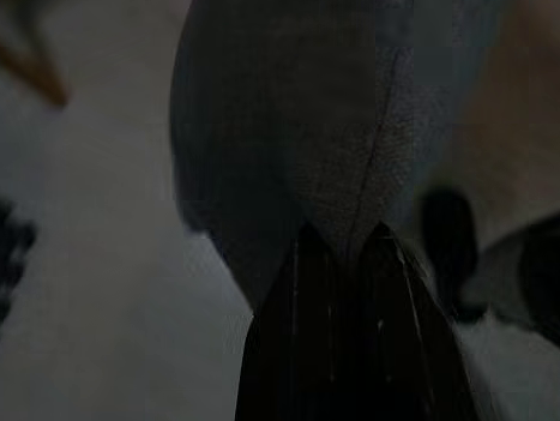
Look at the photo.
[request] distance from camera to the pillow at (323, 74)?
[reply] 101 mm.
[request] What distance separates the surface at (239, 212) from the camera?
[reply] 131 mm.
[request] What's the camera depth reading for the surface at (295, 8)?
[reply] 112 mm.
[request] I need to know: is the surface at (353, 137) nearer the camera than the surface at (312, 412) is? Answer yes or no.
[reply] No.
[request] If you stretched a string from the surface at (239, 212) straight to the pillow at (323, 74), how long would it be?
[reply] 46 mm.
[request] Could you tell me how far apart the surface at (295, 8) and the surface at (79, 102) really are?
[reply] 552 mm.
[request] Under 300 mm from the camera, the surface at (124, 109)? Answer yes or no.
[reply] No.
